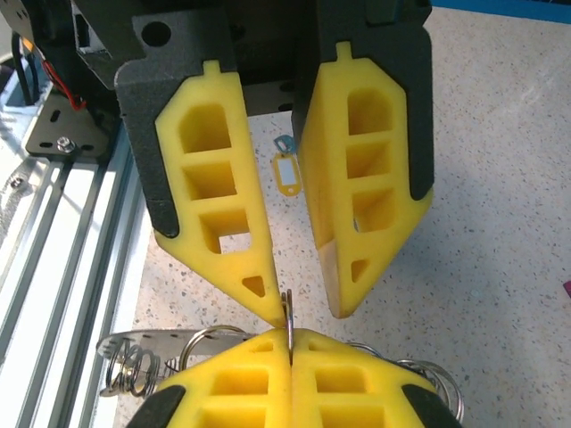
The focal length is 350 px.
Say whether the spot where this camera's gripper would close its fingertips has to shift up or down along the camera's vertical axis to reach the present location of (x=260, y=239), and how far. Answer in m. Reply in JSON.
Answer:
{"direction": "up", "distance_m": 0.029}

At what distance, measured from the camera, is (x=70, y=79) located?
30.8cm

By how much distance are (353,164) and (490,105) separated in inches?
17.24

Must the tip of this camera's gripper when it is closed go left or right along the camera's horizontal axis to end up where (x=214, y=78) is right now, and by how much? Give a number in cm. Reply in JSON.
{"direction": "left", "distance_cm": 1.7}

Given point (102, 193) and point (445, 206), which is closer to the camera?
point (102, 193)

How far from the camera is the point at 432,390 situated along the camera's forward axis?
61 mm

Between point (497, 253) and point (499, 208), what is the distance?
0.055 metres

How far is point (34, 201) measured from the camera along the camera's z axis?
0.290 m

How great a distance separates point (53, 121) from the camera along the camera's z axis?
0.327 meters

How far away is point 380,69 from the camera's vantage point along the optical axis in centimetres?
8.0

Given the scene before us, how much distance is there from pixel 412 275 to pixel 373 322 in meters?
0.058

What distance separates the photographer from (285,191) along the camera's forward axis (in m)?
0.328

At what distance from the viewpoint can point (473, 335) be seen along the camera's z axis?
283 millimetres

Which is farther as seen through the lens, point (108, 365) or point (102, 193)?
point (102, 193)

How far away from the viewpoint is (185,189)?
79 mm

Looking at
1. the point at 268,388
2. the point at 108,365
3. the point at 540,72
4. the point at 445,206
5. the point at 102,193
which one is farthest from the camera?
the point at 540,72

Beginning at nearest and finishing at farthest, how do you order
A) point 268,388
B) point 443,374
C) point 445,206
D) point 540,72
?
1. point 268,388
2. point 443,374
3. point 445,206
4. point 540,72

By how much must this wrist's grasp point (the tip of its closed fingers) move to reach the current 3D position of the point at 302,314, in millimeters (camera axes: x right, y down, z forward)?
(11, 41, 181)

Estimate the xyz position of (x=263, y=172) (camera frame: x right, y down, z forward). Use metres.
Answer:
(-0.022, -0.043, 0.336)

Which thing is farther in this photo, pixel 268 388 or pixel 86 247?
pixel 86 247

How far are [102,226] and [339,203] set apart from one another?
0.265m

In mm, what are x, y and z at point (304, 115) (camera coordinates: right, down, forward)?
(5, -32, 108)

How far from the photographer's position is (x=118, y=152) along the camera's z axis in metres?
0.328

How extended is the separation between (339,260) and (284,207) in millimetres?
235

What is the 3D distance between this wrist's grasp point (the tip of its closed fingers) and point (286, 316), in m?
0.011

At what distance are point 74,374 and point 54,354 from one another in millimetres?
20

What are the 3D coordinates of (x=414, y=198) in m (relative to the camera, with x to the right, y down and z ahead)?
(0.031, -0.005, 0.085)
